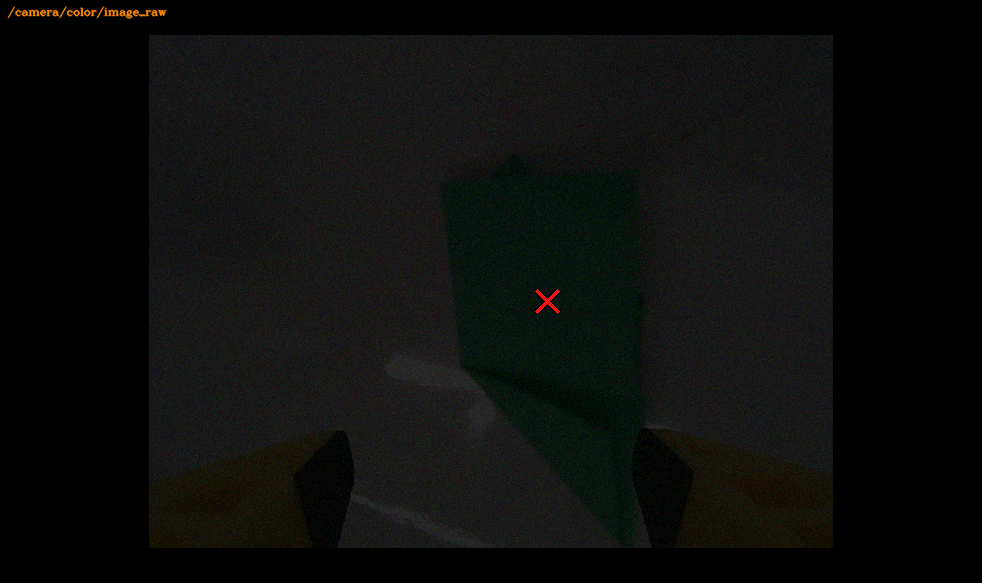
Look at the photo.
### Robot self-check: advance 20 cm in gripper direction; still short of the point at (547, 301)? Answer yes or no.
No

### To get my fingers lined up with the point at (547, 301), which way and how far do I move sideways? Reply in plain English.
Roughly 2.7 cm right.

